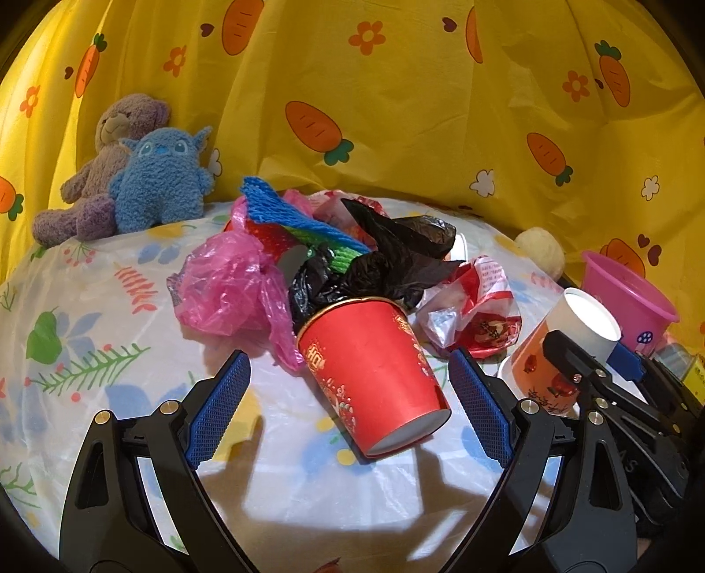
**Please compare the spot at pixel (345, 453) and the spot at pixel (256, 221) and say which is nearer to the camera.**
The spot at pixel (345, 453).

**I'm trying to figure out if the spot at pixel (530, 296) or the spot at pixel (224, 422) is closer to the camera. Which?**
The spot at pixel (224, 422).

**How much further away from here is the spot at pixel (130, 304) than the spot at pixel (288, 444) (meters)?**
0.076 m.

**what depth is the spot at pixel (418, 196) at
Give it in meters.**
0.528 m.

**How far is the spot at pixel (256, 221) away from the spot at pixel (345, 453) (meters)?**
0.167 m.

